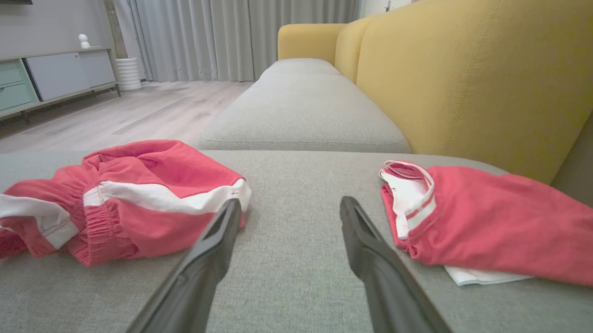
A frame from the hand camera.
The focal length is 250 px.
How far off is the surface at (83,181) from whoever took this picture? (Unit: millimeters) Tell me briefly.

The surface at (83,181) is at a depth of 224 mm.

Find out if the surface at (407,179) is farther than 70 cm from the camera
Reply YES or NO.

NO

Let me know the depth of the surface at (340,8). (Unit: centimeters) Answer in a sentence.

The range from the camera to the surface at (340,8) is 320.1 cm.

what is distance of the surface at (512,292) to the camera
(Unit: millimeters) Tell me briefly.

The surface at (512,292) is at a depth of 192 mm.

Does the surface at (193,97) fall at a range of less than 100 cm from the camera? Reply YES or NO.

NO

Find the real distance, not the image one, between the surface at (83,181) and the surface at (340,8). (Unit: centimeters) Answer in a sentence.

A straight line from the surface at (83,181) to the surface at (340,8) would be 363.5 cm long.

